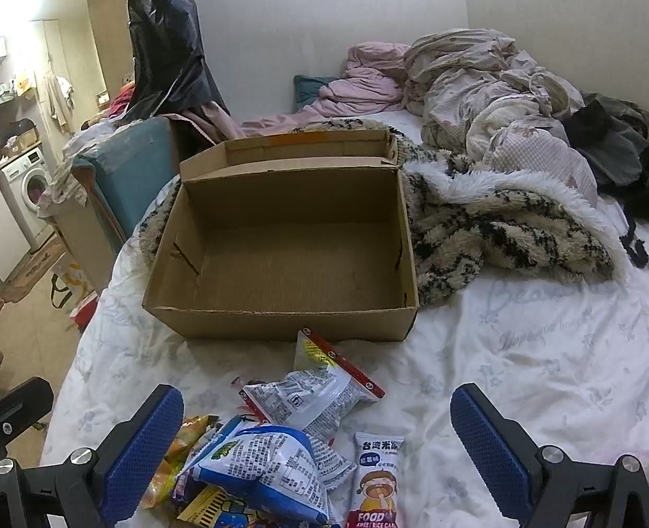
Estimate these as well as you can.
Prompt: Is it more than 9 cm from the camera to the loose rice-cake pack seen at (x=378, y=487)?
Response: Yep

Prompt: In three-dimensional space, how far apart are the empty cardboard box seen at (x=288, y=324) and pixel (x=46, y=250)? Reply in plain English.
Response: About 274.8 cm, straight-line.

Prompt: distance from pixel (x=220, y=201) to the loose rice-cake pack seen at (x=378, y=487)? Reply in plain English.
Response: Roughly 38.9 cm.

